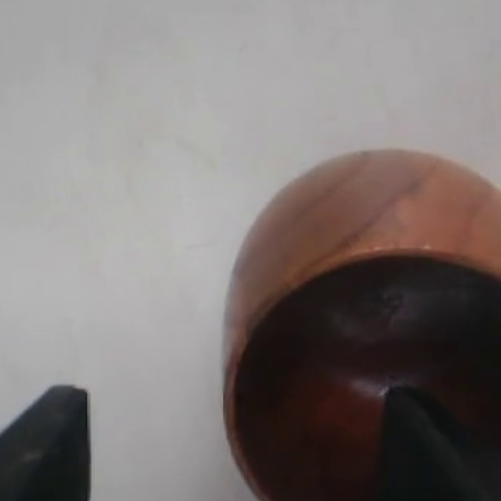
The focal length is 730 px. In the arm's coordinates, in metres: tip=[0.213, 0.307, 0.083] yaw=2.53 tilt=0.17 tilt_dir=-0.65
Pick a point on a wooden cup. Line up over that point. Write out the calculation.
Wooden cup: pixel (390, 291)
Spot straight below the gripper: (272, 315)
Gap right in the image: about 0.026 m
Gap up in the image: about 0.003 m
Image right, in the arm's axes = (cos(yaw), sin(yaw)) = (cos(2.53), sin(2.53)) = (-0.819, 0.574)
Image up, in the arm's axes = (-sin(yaw), cos(yaw)) = (-0.574, -0.819)
Move = gap right * image right + gap up * image up = 0.026 * (-0.819, 0.574) + 0.003 * (-0.574, -0.819) = (-0.023, 0.012) m
New position = tip + move = (0.213, 0.307) + (-0.023, 0.012) = (0.190, 0.319) m
Distance to move = sqrt((-0.023)^2 + 0.012^2) = 0.026 m
Lined up already (within 0.02 m)? 0.026 >= 0.02, so no
